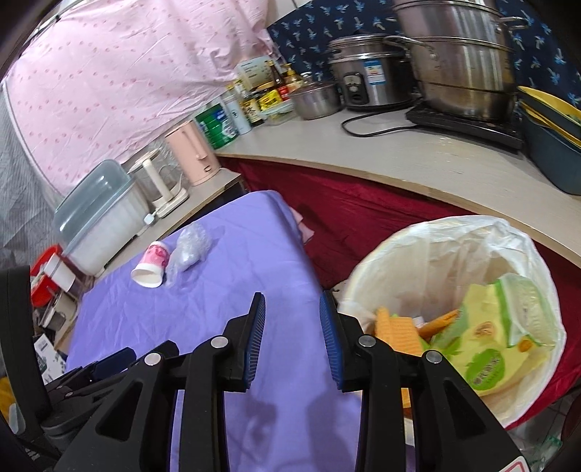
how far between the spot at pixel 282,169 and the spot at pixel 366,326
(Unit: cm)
57.8 centimetres

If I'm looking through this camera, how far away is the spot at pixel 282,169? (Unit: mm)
692 millimetres

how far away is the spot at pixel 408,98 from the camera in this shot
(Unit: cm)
52.2 centimetres

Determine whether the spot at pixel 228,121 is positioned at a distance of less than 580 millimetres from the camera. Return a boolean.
false

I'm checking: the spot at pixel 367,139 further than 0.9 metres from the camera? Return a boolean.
false

